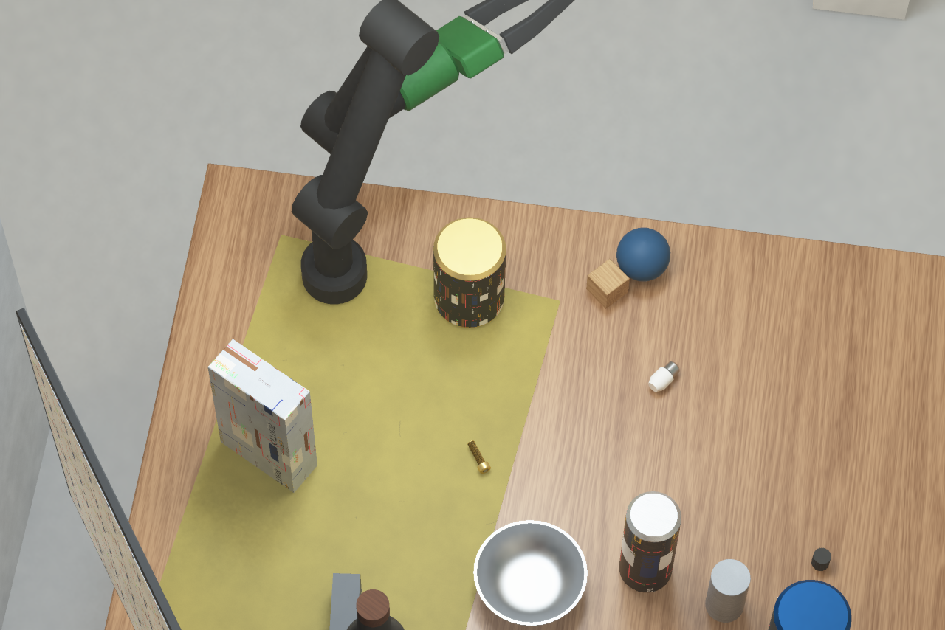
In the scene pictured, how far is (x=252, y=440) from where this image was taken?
271.5 cm

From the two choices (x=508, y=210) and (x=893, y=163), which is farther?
(x=893, y=163)

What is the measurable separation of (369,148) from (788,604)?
60.2cm

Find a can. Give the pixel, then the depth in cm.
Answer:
(650, 541), 259.5 cm

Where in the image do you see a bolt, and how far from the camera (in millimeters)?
(478, 458), 2767 millimeters

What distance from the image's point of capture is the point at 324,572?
2717 mm

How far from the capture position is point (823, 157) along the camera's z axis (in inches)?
148.25

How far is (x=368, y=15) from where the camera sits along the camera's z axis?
259.9 cm

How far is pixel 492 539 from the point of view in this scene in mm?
2703

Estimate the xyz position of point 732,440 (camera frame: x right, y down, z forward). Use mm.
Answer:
(266, 128, 2790)

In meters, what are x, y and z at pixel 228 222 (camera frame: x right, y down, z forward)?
(-0.260, -0.099, 2.909)

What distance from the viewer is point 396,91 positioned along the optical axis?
2641mm

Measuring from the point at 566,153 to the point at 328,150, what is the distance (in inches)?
40.49

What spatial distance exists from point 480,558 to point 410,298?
1.044 ft

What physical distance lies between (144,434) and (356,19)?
706mm

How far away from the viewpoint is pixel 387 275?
2.878 meters

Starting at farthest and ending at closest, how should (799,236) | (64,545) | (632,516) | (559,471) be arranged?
(799,236) → (64,545) → (559,471) → (632,516)

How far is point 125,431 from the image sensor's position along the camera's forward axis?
3.559 meters

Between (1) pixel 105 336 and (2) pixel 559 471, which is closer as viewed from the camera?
(2) pixel 559 471
